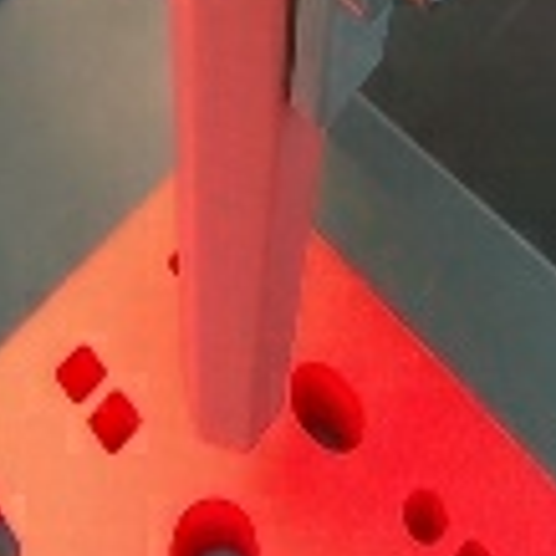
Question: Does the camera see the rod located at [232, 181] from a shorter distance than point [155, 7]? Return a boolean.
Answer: true

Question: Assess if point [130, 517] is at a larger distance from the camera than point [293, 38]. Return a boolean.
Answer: true

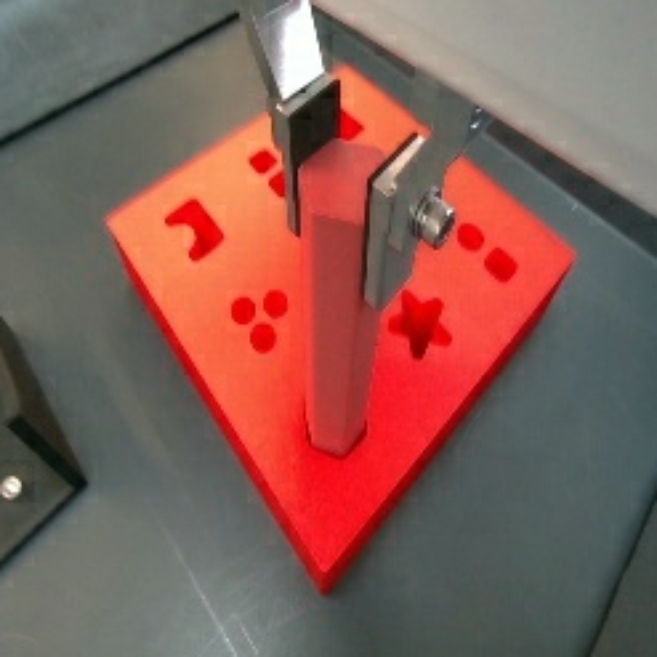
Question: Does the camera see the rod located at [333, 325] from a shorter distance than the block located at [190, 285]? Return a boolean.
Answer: true

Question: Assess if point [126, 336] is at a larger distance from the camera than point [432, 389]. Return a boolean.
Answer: true

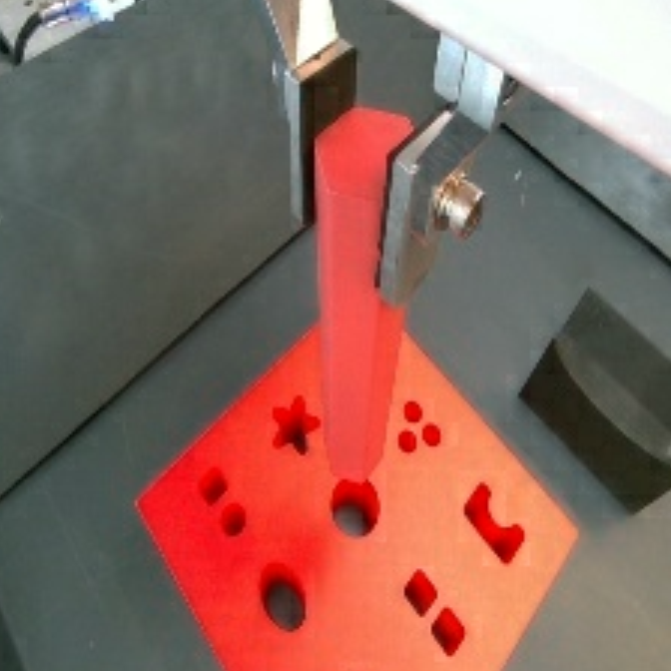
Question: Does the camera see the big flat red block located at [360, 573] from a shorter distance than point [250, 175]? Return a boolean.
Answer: true

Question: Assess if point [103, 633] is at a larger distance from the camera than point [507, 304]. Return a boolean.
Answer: false

